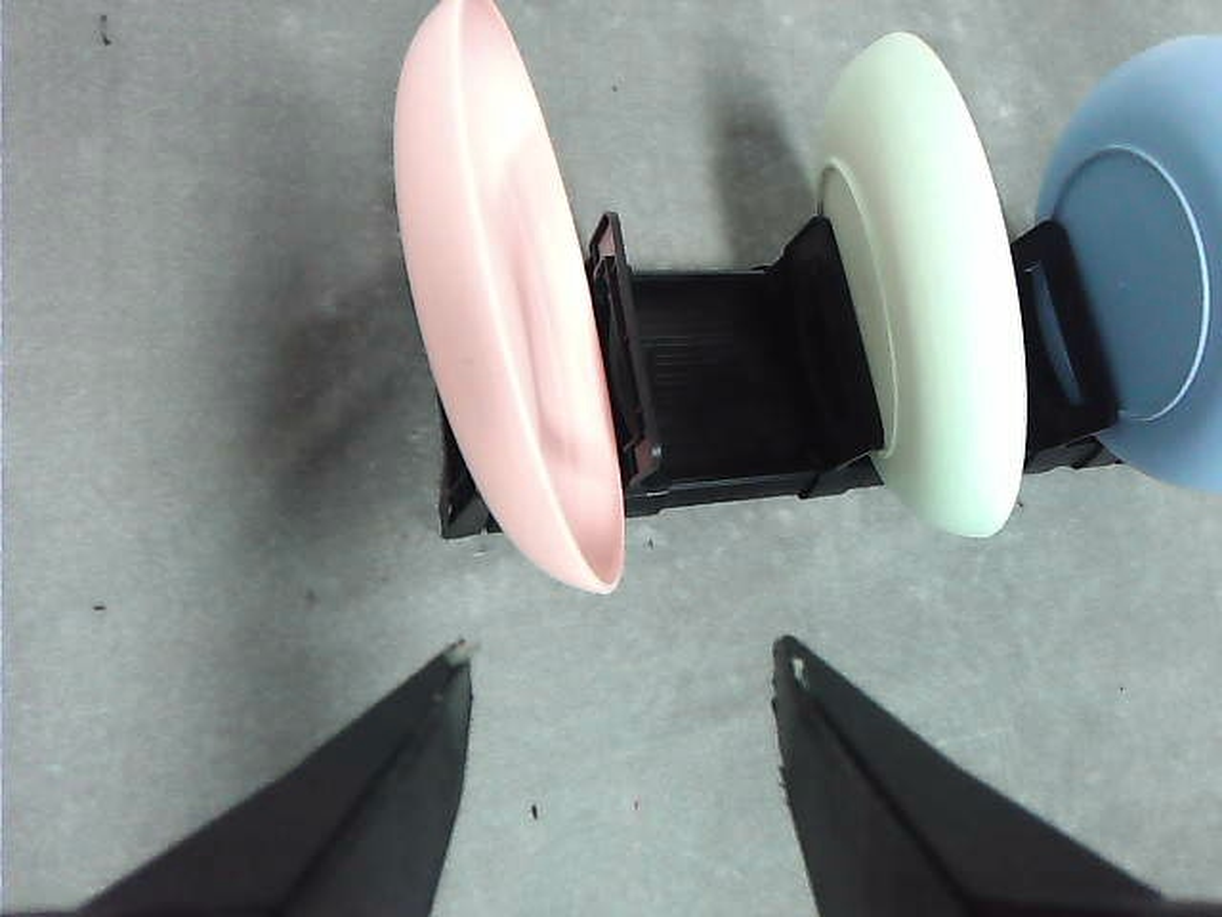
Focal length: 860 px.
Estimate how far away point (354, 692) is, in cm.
33.9
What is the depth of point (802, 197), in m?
0.478
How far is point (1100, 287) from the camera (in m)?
0.400
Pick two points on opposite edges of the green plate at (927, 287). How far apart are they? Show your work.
Real size ~ 18.6 cm
Edges: (876, 42), (980, 538)
Apparent size = sqrt((980 - 876)**2 + (538 - 42)**2) = 507 px
